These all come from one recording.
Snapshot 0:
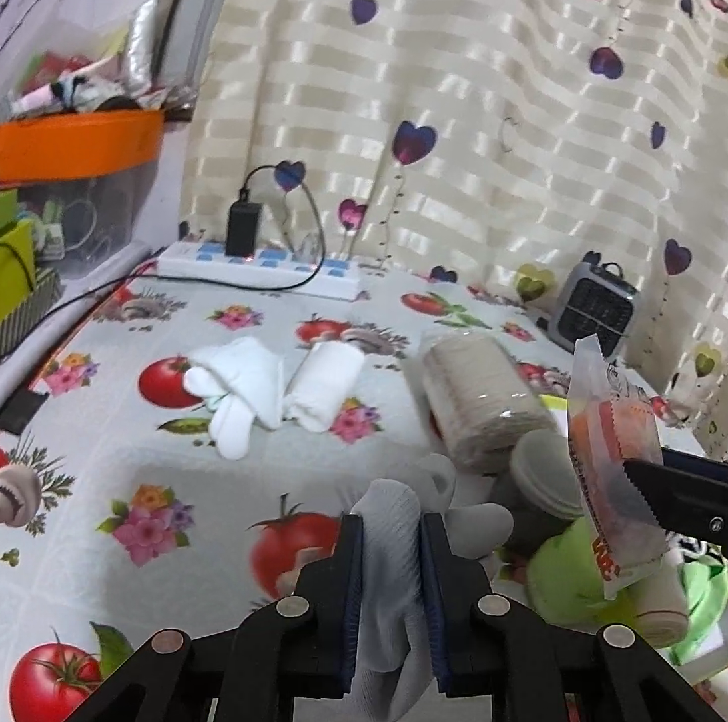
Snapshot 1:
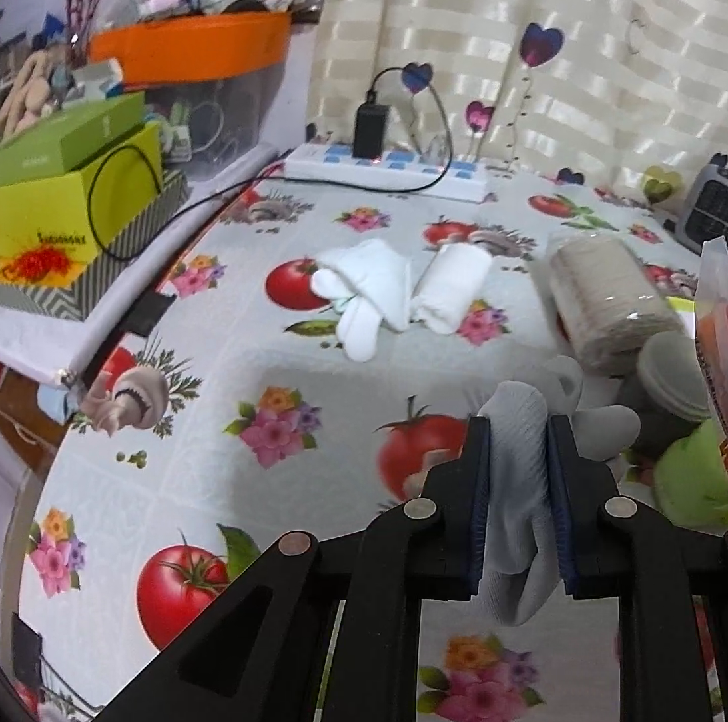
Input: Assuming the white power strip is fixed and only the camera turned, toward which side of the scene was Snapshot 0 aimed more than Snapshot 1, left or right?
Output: right
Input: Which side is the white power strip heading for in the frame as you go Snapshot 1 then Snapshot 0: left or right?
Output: left
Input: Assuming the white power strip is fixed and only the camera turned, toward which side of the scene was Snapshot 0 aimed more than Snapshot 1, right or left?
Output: right
